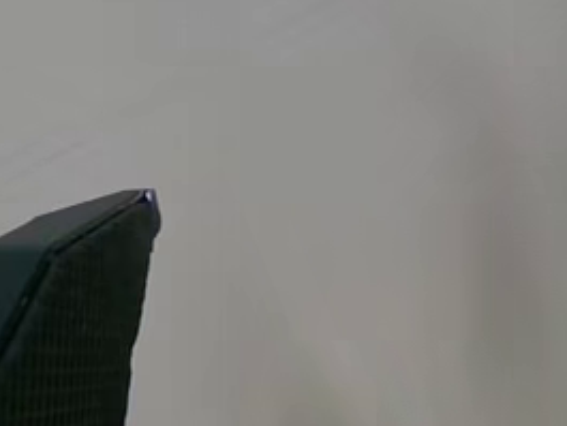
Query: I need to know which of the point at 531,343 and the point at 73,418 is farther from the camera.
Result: the point at 531,343
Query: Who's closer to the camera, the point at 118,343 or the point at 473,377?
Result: the point at 118,343
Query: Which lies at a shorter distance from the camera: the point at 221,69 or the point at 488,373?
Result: the point at 488,373
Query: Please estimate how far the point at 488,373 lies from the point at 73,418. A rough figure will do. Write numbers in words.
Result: sixteen centimetres
